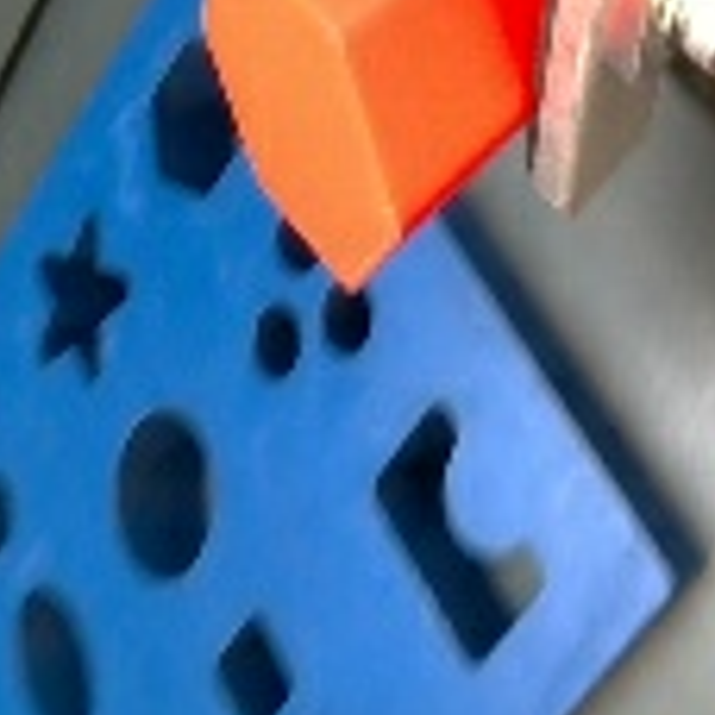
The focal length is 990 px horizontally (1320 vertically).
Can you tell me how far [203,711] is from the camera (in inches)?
12.93

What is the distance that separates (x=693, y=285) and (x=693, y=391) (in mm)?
25

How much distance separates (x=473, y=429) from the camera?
28.5cm

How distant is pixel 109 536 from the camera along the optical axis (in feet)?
1.15

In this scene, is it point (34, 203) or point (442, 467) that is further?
point (34, 203)

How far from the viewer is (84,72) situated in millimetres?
433

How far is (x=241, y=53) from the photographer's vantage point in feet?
0.44

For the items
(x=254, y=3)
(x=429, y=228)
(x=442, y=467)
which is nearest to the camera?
(x=254, y=3)

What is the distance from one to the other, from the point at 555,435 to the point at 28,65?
0.30 metres

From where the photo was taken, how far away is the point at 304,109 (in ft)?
0.42

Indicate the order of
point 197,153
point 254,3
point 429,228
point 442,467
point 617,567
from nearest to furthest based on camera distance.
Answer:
1. point 254,3
2. point 617,567
3. point 429,228
4. point 442,467
5. point 197,153

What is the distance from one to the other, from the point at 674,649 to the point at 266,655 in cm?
13.4

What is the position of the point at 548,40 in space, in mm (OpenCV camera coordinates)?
(24, -30, 121)

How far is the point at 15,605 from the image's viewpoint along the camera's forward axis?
0.37 meters

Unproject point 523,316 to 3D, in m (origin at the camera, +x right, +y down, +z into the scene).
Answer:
(0.052, -0.010, 0.304)

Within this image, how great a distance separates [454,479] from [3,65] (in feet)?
0.92

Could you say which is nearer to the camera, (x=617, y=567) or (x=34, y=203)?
(x=617, y=567)

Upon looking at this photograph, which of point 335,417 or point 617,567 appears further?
point 335,417

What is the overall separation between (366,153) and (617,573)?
0.17 meters

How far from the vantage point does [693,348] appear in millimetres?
303

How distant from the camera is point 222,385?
32.9 centimetres

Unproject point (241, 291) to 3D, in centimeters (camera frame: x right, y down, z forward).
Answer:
(-3.8, -1.7, 32.6)

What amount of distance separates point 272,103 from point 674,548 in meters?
0.19
